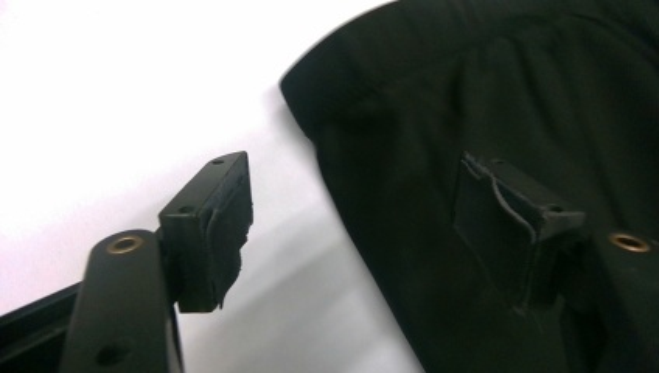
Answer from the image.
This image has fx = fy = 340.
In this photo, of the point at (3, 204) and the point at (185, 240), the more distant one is the point at (3, 204).
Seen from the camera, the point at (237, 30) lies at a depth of 7.0 inches.
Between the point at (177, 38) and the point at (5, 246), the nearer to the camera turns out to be the point at (5, 246).
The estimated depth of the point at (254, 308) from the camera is 5.6 inches.
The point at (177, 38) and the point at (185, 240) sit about 5.4 inches from each other.
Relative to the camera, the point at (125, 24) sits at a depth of 6.7 inches.
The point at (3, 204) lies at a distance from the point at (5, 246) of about 0.7 inches.
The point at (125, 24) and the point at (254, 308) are 6.1 inches apart.
